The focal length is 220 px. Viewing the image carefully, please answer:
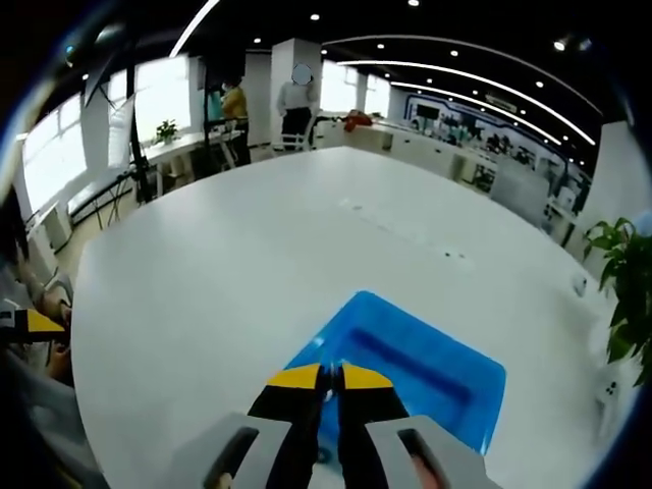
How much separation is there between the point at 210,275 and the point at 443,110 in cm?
645.6

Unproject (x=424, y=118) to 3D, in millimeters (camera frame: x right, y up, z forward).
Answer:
(2148, 3159, 3748)

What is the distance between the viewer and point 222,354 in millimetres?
185

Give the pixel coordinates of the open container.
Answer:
[428, 378]

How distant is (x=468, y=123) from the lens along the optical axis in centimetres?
335.5

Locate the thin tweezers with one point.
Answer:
[329, 393]

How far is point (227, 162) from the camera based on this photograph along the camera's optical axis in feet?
5.890

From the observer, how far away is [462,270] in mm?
312

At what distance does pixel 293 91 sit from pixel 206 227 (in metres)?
2.310

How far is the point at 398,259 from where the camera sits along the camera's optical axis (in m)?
0.321

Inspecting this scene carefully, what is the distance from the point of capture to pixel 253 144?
3.828 meters

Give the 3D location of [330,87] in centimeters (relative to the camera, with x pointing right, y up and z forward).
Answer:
(4.0, 408.5, 392.2)

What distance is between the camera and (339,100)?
14.079ft

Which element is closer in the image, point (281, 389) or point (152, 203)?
point (281, 389)

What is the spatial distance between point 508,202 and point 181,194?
5.354 feet

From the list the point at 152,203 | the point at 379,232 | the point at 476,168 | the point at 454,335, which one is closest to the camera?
the point at 454,335

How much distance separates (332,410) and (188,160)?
286.8 centimetres

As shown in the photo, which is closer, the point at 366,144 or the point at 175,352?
the point at 175,352

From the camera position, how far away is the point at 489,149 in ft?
10.953
